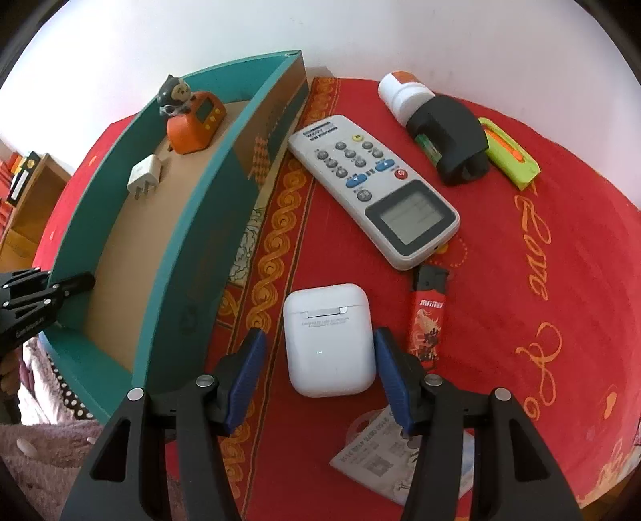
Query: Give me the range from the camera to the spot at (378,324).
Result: 12.8 centimeters.
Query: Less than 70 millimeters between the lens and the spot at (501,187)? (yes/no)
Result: No.
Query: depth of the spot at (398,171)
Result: 14.4 centimeters.
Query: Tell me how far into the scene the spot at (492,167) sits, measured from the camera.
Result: 15.4 centimeters.
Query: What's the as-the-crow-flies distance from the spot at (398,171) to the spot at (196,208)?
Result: 12.1 centimeters.
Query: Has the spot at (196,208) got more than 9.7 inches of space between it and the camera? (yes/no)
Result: No.
